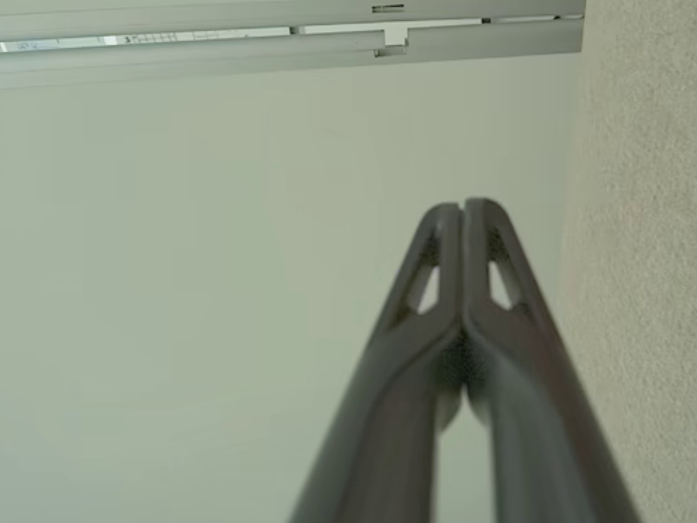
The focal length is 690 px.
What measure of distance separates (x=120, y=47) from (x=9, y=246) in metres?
0.28

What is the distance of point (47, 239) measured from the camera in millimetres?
792

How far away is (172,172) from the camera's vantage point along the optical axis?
2.455ft

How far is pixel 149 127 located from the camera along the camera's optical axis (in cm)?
71.7

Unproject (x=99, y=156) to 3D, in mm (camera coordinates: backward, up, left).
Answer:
(-737, 109, 253)

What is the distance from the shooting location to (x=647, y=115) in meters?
0.30

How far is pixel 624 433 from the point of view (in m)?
0.38

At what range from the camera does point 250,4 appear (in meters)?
0.64

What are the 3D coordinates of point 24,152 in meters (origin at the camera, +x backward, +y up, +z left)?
(-0.736, 0.113, 0.325)

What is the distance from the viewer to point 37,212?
30.45 inches

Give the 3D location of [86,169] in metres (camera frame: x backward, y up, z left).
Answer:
(-0.745, 0.097, 0.267)

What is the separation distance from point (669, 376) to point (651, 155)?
0.10 meters

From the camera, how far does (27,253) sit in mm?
806

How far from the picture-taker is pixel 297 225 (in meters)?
0.80
